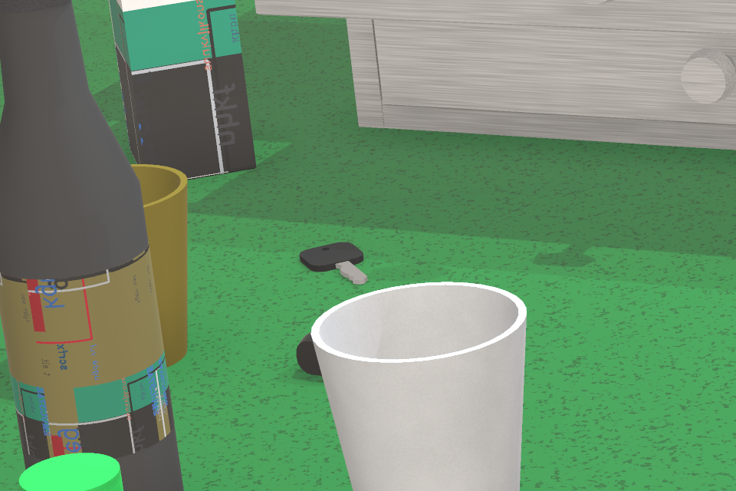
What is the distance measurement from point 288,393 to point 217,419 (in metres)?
0.04

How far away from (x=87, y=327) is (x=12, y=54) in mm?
106

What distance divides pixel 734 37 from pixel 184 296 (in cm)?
33.6

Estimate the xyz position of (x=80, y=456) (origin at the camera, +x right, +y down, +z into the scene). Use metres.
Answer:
(-0.086, 0.063, 0.915)

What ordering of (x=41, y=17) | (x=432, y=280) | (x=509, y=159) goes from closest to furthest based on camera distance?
(x=41, y=17), (x=432, y=280), (x=509, y=159)

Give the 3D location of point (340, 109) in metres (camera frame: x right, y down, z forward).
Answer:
(-0.015, -0.076, 1.705)

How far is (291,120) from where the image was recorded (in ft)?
5.56

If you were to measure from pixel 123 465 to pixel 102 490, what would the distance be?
27.6 centimetres

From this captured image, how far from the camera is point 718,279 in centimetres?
138.9

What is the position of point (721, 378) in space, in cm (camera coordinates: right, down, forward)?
(14.8, 5.6, 127.9)

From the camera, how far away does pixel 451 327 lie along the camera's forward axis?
1161mm

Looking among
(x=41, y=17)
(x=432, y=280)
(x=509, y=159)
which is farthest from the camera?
(x=509, y=159)

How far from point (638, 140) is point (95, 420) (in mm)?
506

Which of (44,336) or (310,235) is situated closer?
(44,336)

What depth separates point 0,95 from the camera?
5.932ft

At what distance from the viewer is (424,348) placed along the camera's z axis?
1.17 m

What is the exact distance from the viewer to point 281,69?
1794 millimetres

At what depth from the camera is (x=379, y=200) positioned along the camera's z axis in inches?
60.93

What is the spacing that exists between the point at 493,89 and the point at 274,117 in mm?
154

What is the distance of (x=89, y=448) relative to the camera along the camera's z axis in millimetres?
1164

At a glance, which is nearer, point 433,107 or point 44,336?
point 44,336

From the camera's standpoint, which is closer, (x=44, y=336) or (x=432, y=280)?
(x=44, y=336)

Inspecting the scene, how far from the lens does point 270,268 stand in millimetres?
1469
